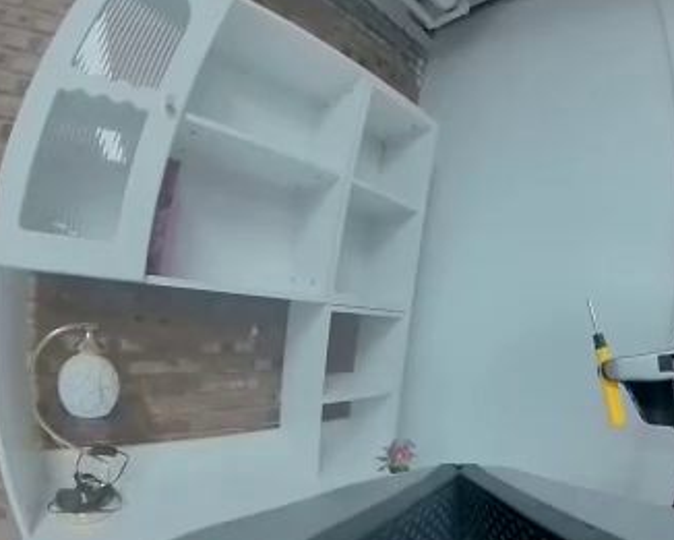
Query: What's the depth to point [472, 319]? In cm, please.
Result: About 95.4 centimetres from the camera.
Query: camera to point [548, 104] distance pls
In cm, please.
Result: Its depth is about 84.8 centimetres.
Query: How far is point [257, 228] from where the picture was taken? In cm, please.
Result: Maybe 98.3 centimetres.
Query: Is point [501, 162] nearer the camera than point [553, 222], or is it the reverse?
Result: Point [553, 222] sits closer.
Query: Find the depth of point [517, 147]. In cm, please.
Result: Roughly 92.3 centimetres from the viewpoint.
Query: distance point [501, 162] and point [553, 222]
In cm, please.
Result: About 31.6 centimetres.
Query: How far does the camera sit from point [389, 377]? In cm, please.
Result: The depth is 98.2 centimetres.
